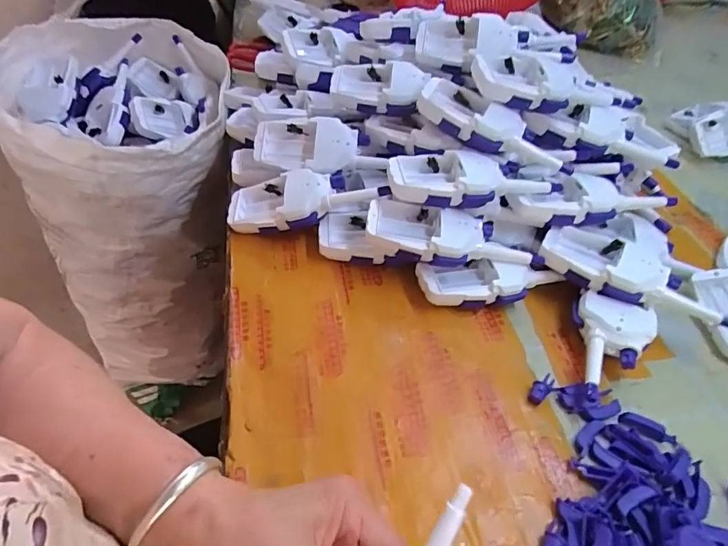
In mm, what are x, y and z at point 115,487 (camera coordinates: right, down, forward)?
(-141, 121, 264)

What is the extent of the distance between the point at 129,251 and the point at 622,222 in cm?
64.6

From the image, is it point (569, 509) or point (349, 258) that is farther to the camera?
point (349, 258)

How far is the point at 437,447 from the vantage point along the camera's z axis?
353mm

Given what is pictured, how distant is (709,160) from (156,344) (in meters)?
0.96

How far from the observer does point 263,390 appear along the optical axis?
37.6 centimetres

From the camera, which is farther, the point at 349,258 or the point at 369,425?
the point at 349,258

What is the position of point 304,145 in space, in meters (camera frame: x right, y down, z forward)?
(-0.065, -0.140, 0.511)

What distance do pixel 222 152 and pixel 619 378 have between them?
0.54 m

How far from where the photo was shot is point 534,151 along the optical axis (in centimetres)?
47.0

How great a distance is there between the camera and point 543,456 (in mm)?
354

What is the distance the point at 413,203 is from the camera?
0.45 metres

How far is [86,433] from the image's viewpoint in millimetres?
268

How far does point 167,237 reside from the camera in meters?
0.67

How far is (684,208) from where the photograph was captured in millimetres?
570

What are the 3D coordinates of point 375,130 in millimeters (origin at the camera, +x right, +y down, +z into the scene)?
(13, -158, 517)

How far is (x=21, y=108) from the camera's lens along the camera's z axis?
0.61 m

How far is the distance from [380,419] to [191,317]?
620 mm

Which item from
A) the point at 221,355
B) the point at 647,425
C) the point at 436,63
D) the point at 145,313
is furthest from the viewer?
the point at 221,355

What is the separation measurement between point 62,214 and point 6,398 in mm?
424

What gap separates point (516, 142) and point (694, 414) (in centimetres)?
28.7

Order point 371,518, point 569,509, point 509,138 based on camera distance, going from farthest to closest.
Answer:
1. point 509,138
2. point 569,509
3. point 371,518

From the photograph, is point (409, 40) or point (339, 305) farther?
point (409, 40)
